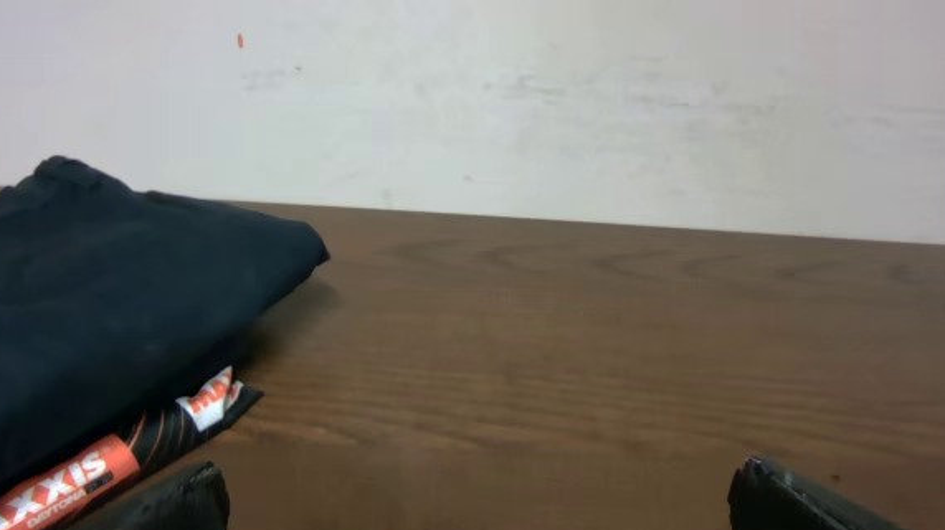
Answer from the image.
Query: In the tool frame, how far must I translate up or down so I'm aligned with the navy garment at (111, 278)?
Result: down 0.042 metres
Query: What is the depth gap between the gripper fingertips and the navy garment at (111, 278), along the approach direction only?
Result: 0.187 metres
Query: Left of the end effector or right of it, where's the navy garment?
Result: left
